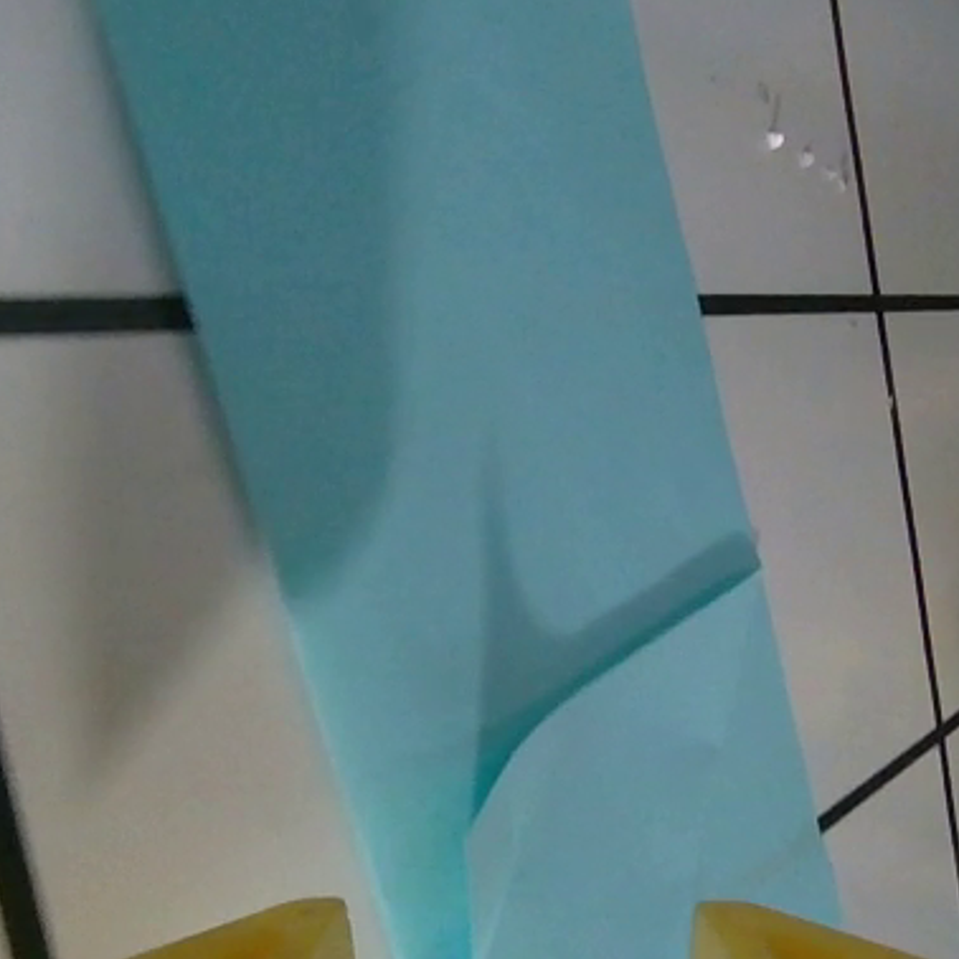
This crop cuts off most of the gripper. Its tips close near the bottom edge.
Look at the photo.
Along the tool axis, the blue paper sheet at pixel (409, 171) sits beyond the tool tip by 7 cm.
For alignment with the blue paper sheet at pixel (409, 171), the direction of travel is left.
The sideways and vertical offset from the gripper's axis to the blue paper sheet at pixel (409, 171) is 1 cm to the left and 6 cm up.
